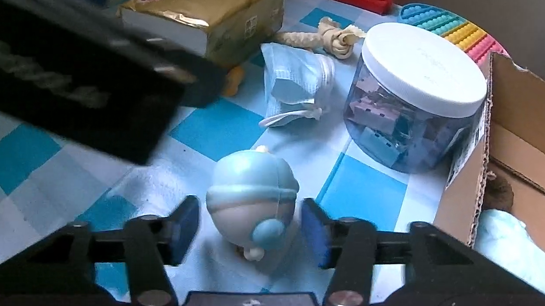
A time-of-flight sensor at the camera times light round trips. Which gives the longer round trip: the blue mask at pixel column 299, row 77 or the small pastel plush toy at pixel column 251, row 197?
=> the blue mask
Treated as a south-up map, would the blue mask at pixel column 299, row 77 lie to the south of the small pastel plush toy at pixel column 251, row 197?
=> yes
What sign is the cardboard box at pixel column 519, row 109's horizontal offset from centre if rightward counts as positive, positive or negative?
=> positive
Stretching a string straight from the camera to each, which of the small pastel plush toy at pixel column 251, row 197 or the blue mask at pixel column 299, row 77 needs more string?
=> the blue mask
